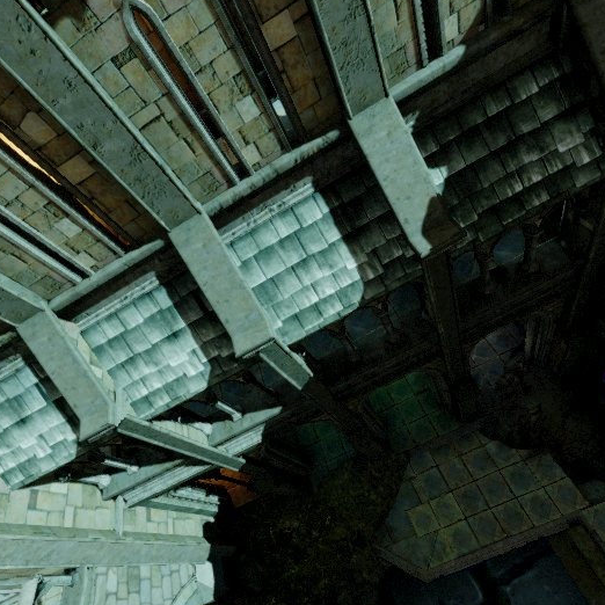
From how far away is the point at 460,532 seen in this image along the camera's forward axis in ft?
37.6

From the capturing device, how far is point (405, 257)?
640cm

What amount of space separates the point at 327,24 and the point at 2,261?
568 centimetres

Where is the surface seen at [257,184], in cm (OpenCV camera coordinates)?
(-71, -183, 572)

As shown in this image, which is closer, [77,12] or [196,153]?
[77,12]

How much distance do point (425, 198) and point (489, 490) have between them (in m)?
10.4

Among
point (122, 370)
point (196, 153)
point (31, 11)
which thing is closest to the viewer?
point (31, 11)

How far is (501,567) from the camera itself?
1100 cm

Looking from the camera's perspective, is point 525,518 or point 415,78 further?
point 525,518

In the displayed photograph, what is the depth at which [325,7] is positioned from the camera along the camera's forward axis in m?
4.29

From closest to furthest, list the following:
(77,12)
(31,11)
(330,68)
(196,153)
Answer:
1. (31,11)
2. (77,12)
3. (330,68)
4. (196,153)

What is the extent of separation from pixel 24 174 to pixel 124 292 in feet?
8.13

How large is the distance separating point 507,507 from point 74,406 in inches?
475

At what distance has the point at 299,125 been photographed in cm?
541

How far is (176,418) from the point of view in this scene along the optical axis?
26.7ft

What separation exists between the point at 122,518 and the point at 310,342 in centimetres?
679

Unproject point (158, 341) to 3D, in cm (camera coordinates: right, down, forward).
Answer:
(-269, 72, 676)

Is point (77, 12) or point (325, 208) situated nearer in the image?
point (77, 12)

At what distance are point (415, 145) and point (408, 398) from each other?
10504 millimetres

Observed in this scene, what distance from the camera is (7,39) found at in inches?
140

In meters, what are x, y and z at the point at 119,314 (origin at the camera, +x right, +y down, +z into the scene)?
(-3.37, 0.22, 6.65)

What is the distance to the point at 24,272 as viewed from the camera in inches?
225

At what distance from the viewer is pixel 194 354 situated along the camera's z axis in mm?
6819
